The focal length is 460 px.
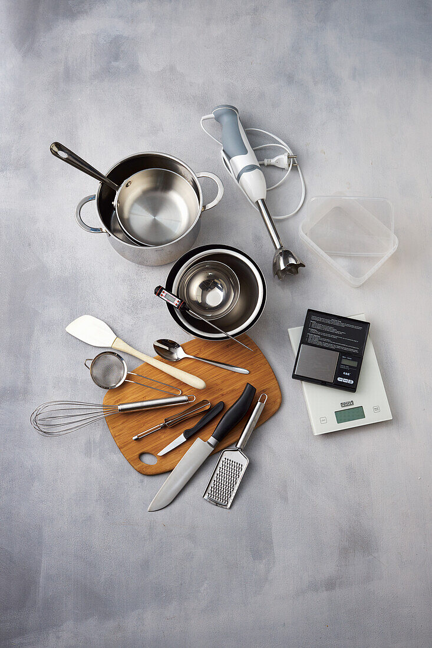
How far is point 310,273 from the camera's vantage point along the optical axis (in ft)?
3.58

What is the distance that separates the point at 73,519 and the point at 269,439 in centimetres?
46

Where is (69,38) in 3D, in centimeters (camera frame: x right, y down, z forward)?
(-39, -76, 121)

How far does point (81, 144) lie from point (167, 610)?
3.60ft

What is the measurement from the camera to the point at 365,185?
3.75ft

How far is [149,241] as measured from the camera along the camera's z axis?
1.03m

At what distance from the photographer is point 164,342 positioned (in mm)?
1024

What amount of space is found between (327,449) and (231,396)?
0.80 ft

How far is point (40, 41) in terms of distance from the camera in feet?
3.99

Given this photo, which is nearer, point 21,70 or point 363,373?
point 363,373

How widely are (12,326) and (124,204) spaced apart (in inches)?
15.5

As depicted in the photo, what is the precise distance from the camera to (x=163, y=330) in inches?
42.1

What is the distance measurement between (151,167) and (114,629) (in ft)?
3.29

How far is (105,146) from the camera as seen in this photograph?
45.6 inches

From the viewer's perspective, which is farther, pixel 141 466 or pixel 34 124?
pixel 34 124

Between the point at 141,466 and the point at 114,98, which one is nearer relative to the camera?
the point at 141,466

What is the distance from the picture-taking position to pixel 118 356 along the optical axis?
3.39 ft

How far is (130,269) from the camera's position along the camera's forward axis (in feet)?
3.60

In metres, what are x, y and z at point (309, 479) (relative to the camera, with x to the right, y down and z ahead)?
(0.20, 0.34, 1.01)

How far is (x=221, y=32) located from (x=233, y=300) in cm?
75

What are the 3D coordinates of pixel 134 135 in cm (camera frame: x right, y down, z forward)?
(-21, -48, 117)
